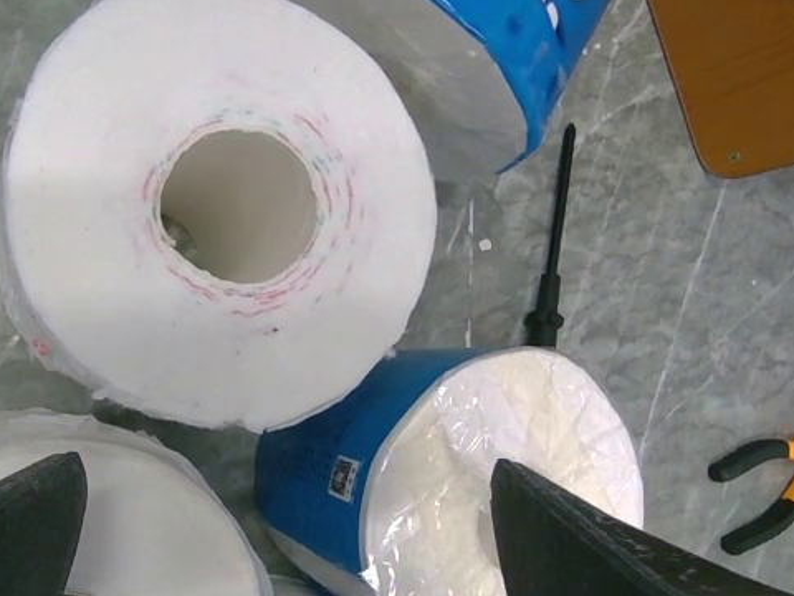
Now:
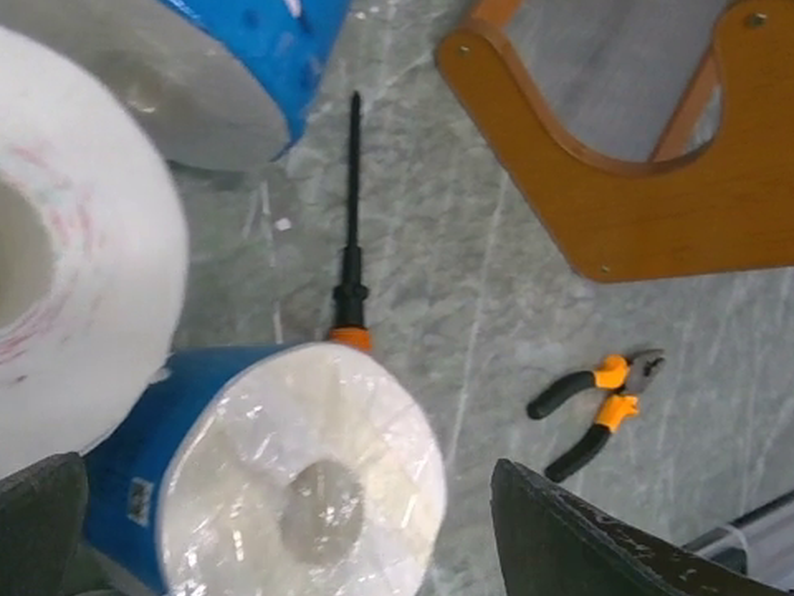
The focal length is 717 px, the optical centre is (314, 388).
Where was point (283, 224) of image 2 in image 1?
[485, 244]
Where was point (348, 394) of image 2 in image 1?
[559, 404]
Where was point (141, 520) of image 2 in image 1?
[344, 497]
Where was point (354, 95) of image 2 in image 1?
[569, 127]
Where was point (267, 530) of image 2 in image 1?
[466, 525]
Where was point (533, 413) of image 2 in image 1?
[715, 474]
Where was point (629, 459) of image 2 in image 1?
out of view
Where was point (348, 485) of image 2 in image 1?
hidden
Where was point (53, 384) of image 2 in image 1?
[301, 340]
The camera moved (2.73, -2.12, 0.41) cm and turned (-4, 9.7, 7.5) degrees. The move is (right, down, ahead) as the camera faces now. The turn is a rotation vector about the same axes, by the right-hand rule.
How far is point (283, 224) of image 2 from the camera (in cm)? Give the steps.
Same point in image 1: (485, 244)
Lens distortion: small
With the camera's turn undone = (485, 244) rotated by (4, -9.7, -7.5) degrees = (339, 182)
Parallax in x = 339 − 283 = 56 px
Pixels from centre = 339 − 314 = 25 px
Depth = (focal length × move right − pixels from centre × move ahead) / parallax = (717 × 2.73 − 25 × 0.41) / 56 = (1957.41 − 10.25) / 56 = 1947.16 / 56 = 34.8 cm
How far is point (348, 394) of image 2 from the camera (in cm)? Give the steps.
Same point in image 1: (559, 404)
Lens distortion: small
With the camera's turn undone = (559, 404) rotated by (4, -9.7, -7.5) degrees = (427, 331)
Parallax in x = 427 − 348 = 79 px
Pixels from centre = 427 − 314 = 113 px
Depth = (focal length × move right − pixels from centre × move ahead) / parallax = (717 × 2.73 − 113 × 0.41) / 79 = (1957.41 − 46.33) / 79 = 1911.08 / 79 = 24.2 cm
